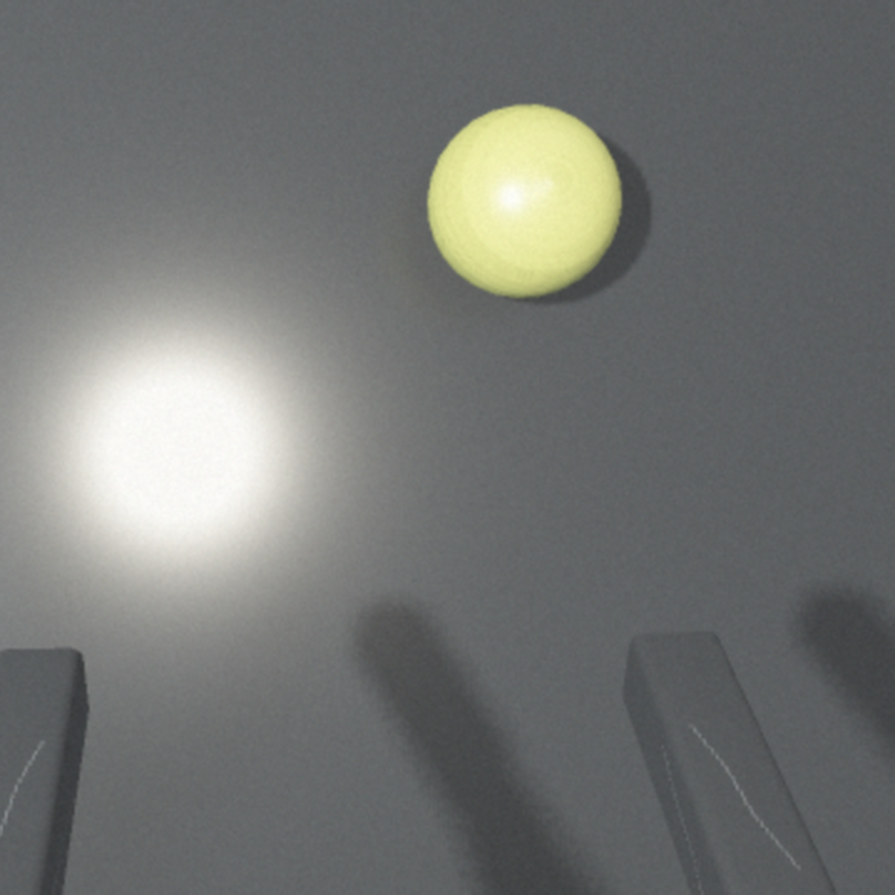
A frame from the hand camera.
Depth of the ball from the viewer, in mm? No need to be exact.

about 273 millimetres

How much reach is still needed along the approach axis to get level with the surface at (538,421), in mm? No need to be exact.

about 139 millimetres

Could you tell me the side and height adjustment to line the gripper up with the ball, in mm? No need to be exact.

42 millimetres right, then 11 millimetres up

The surface at (538,421) sideways from the fingers: how far, in mm? No need to be exact.

52 millimetres right

